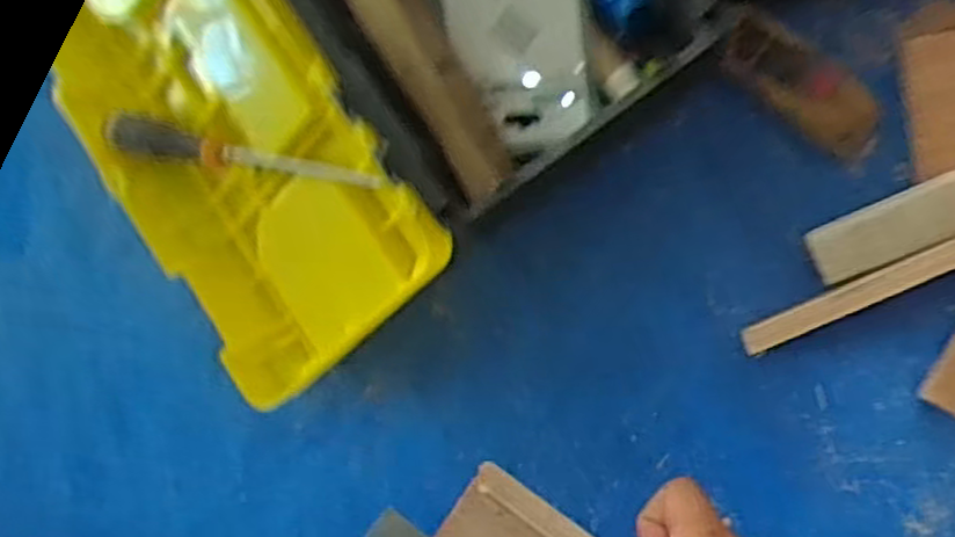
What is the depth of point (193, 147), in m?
0.611
